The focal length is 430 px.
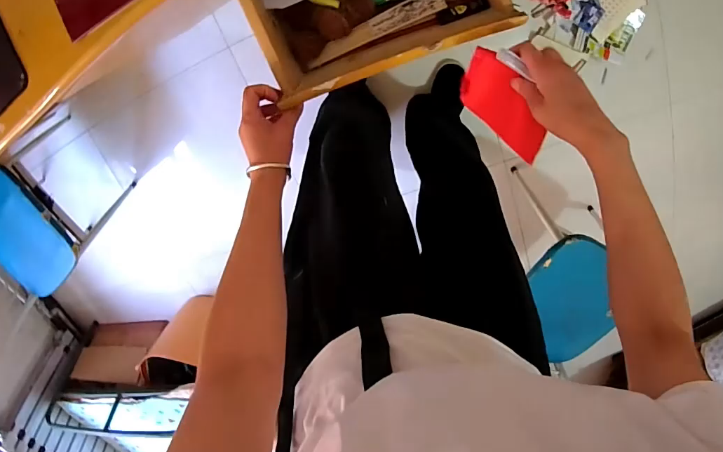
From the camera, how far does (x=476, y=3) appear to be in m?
0.501

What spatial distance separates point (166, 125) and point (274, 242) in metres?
1.048

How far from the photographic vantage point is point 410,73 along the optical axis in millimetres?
1106

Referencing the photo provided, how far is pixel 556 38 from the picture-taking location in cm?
97.8

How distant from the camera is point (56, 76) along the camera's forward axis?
427 millimetres

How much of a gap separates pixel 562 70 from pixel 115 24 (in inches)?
19.86

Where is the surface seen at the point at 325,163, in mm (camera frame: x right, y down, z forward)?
(-63, -108, 745)

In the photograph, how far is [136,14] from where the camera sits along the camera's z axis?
40.1 centimetres

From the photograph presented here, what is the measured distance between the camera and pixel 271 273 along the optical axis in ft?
1.411

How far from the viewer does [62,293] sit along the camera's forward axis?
169.1 cm

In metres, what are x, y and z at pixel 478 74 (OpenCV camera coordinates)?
(0.133, -0.172, 0.457)

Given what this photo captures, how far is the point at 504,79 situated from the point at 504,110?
0.118 ft

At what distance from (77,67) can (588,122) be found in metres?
0.599

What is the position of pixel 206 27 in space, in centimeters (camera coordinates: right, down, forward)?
(-42.2, -52.1, 101.4)

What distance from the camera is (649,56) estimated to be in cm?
99.3

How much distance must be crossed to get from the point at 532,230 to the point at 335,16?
1063 mm

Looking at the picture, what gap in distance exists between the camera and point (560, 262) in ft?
2.874
